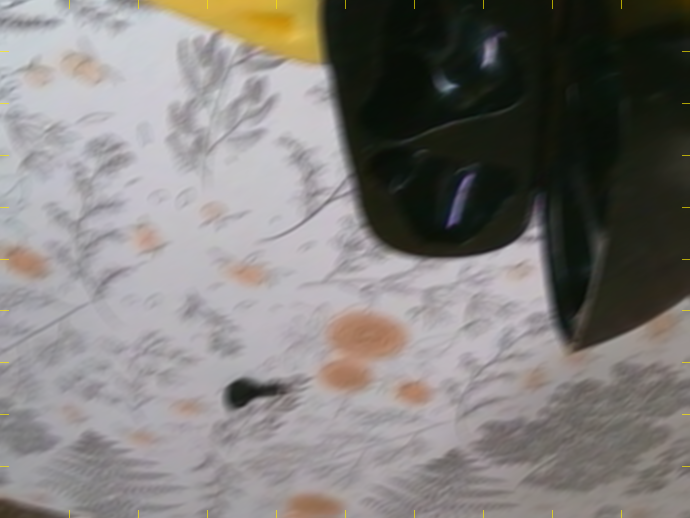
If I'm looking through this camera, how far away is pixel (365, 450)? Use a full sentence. Looking through the camera, pixel (365, 450) is about 0.496 m away.
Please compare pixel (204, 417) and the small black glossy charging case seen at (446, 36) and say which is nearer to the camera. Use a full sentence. In the comparison between pixel (204, 417) and the small black glossy charging case seen at (446, 36), the closer to the camera is the small black glossy charging case seen at (446, 36).
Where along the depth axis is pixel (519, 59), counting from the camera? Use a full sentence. Pixel (519, 59) appears at a camera distance of 0.070 m.
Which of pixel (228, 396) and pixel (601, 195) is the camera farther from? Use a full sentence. Out of pixel (228, 396) and pixel (601, 195), the one further from the camera is pixel (228, 396).
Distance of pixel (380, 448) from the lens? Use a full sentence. The distance between the lens and pixel (380, 448) is 0.491 m.
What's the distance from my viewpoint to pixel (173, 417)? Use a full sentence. Pixel (173, 417) sits 0.496 m from the camera.
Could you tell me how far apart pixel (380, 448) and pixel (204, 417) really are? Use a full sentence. Measured point to point, pixel (380, 448) and pixel (204, 417) are 0.107 m apart.
